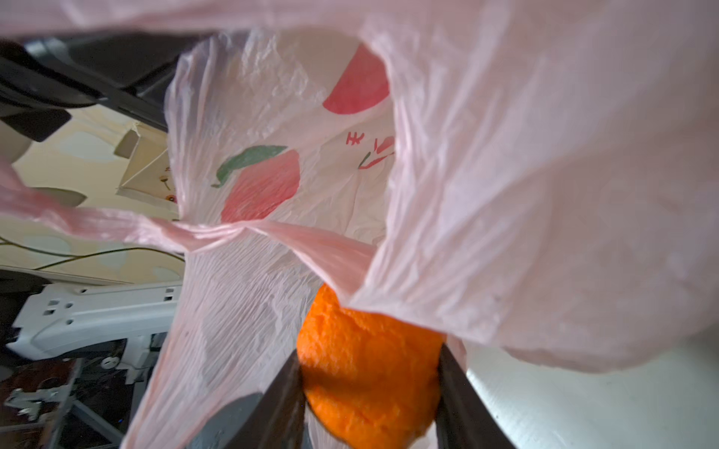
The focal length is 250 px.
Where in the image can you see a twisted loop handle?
(117,227)

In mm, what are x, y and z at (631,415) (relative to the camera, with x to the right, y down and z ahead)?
(191, 136, 183)

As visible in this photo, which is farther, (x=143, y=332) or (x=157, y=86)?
(x=143, y=332)

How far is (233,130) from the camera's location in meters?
0.103

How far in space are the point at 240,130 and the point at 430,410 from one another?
0.384 feet

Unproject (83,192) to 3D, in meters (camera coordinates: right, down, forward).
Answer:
(-0.523, -0.044, 0.460)

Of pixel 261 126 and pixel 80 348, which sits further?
pixel 80 348

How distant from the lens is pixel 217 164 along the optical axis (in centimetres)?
10.7

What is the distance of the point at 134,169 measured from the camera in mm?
296

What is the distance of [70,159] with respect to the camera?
434 millimetres

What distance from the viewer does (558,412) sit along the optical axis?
0.208 m

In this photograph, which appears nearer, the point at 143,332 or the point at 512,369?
the point at 512,369

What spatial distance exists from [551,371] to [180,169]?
0.982 feet

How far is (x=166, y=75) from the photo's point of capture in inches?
3.53

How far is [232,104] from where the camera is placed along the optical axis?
98mm

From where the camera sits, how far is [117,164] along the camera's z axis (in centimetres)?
46.8

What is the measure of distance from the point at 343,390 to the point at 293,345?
9.3cm

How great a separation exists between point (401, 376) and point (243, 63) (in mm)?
114
